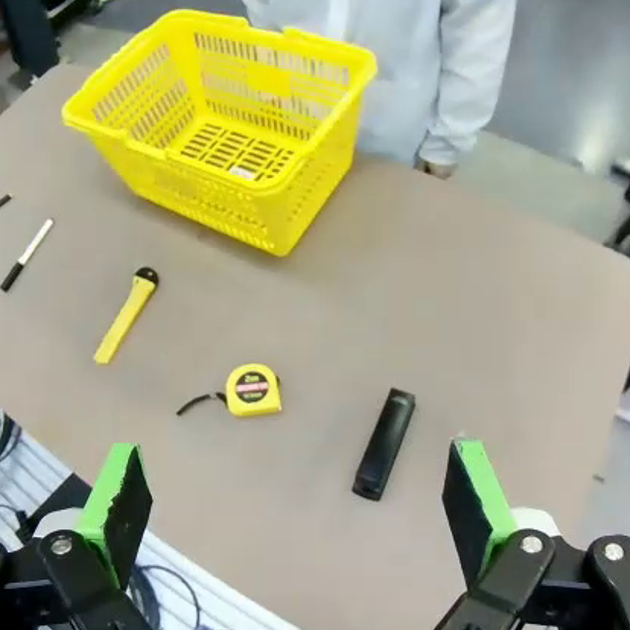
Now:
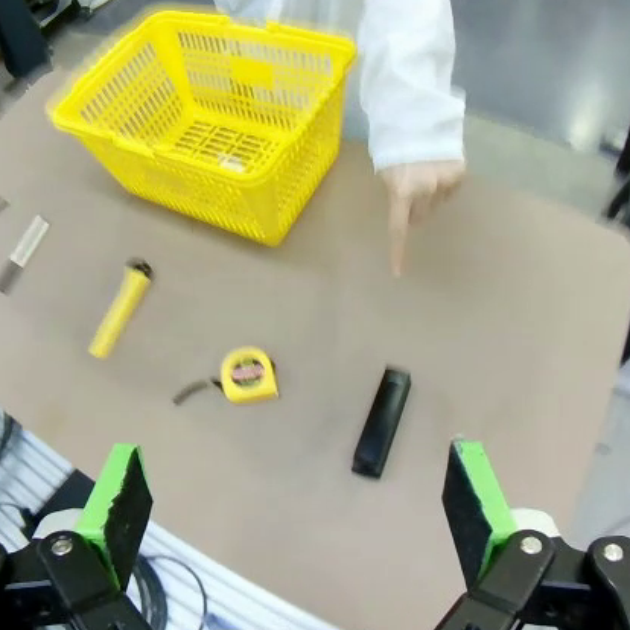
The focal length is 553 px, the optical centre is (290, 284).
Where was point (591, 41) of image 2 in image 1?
[603, 59]
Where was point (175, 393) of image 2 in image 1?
[179, 405]
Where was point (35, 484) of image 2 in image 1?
[32, 488]
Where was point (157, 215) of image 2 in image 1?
[165, 220]
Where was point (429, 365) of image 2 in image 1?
[434, 386]
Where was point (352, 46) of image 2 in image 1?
[371, 57]
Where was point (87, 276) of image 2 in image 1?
[91, 279]
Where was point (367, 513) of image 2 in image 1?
[367, 534]
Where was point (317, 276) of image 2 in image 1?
[325, 291]
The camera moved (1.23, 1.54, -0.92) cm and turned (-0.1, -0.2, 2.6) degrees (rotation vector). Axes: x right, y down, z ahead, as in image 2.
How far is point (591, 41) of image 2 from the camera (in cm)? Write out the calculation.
Same point in image 1: (603, 59)
Lens distortion: too large to triangulate
Depth by eye ≈ 222.9 cm
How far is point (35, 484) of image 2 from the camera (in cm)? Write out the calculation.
Same point in image 1: (32, 488)
Lens distortion: too large to triangulate
Depth by eye ≈ 75.9 cm
